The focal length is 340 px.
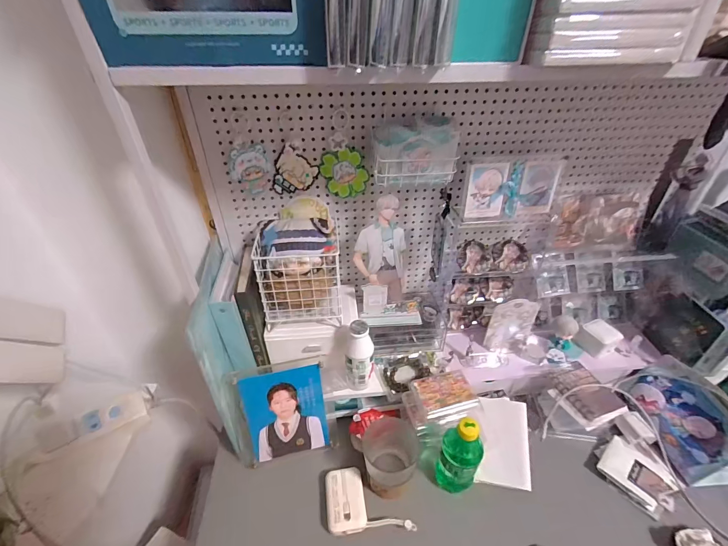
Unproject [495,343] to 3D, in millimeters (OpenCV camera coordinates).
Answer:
(273, 147, 706)

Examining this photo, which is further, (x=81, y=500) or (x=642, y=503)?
(x=642, y=503)

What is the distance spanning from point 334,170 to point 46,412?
0.494 meters

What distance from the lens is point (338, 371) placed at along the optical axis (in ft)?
2.054

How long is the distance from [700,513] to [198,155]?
976 mm

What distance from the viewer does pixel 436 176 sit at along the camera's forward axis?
0.519 meters

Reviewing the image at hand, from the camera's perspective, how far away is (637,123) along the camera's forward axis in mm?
578

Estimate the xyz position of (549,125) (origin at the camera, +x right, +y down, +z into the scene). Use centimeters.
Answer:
(31.2, -24.7, 57.1)

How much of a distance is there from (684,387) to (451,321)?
0.430 meters

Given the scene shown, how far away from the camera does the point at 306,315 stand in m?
0.623

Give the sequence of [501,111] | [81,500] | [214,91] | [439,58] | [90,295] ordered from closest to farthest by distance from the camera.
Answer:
[439,58] < [81,500] < [214,91] < [501,111] < [90,295]

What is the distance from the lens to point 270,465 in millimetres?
590

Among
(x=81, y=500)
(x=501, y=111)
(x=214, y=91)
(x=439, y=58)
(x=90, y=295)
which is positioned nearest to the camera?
(x=439, y=58)

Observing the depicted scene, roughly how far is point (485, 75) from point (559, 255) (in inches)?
19.35

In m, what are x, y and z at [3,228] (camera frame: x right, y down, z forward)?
(-0.510, -0.063, 0.481)

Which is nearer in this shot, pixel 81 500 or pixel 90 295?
pixel 81 500

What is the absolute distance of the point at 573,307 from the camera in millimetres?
770

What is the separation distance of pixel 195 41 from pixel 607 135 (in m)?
0.643

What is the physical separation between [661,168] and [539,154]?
0.257 m

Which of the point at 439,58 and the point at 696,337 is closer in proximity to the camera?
the point at 439,58

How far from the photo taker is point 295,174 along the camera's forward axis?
1.834 feet

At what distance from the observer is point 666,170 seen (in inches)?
25.42

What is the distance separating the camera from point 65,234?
0.562 metres
